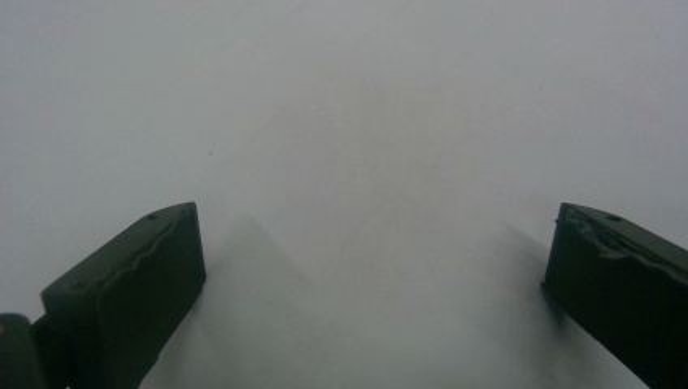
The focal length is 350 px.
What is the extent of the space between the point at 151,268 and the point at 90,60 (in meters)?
0.111

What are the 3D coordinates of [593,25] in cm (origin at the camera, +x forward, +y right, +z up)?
(14.0, 10.0, 6.8)

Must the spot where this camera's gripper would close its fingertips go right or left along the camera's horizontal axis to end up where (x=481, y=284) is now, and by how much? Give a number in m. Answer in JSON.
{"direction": "right", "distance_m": 0.029}

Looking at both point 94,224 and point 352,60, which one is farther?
point 352,60

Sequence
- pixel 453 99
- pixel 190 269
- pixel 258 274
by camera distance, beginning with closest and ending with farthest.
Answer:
pixel 190 269 < pixel 258 274 < pixel 453 99

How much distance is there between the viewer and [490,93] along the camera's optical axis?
12.6 centimetres

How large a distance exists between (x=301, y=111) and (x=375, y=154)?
0.102 feet

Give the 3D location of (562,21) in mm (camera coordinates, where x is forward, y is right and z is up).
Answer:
(141, 88, 69)

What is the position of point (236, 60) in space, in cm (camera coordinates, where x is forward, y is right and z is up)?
(13.4, -4.1, 5.1)

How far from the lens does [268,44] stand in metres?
0.138

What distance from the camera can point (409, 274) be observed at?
10.0cm

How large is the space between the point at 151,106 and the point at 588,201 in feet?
0.487

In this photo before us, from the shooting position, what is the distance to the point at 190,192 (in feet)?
0.364

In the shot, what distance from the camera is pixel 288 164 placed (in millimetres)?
115

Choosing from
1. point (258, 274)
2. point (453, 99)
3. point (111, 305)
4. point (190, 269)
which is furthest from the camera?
point (453, 99)

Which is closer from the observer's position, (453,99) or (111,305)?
(111,305)

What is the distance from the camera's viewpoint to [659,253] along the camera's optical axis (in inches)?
2.48

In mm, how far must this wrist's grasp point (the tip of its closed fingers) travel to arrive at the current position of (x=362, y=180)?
11

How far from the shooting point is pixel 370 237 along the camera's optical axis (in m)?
0.105

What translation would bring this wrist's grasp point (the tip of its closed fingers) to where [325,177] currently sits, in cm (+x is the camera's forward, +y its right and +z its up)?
(0.0, -1.5, 1.2)

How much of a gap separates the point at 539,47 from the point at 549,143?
0.045m

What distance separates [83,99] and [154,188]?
0.153 ft

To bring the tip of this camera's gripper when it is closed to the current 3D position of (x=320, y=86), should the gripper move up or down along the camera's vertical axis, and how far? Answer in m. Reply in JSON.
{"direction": "up", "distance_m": 0.046}

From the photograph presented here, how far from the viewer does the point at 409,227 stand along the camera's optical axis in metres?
0.106

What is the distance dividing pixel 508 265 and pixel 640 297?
3.8cm

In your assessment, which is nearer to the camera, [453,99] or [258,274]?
[258,274]

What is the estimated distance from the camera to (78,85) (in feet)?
0.414
